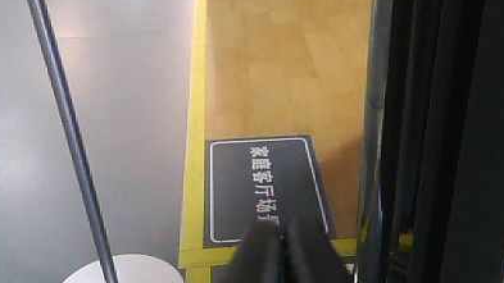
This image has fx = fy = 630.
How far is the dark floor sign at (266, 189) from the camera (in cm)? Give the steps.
Physical size ≈ 30.2 cm
Endpoints: (207, 194), (322, 185)
Apparent size = √((322 − 207)² + (194 − 185)²) = 115 px
Distance from the camera = focal length × physical size / apparent size = 630 × 30.2 / 115 = 165.4 cm
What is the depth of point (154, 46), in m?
2.445
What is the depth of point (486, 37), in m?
0.295
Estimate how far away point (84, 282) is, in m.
1.321
